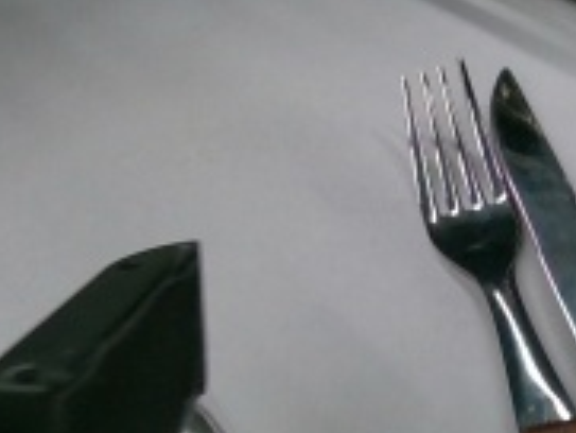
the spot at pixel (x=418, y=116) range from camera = 0.21 m
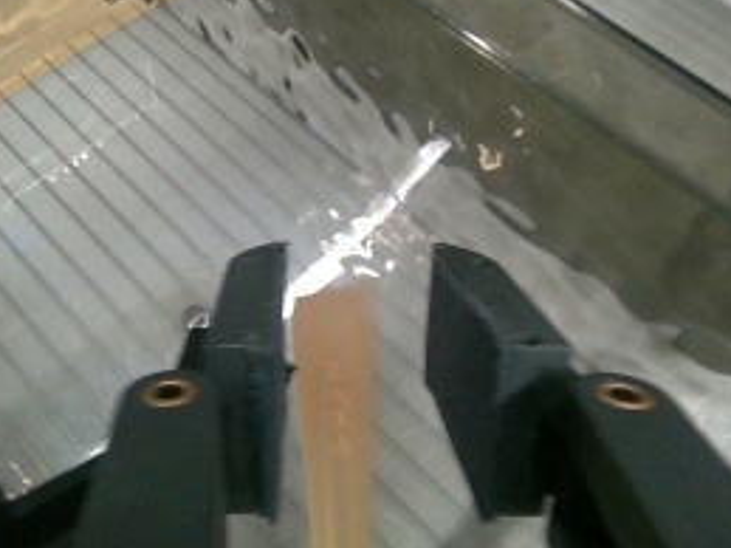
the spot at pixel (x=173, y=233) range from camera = 0.19 m
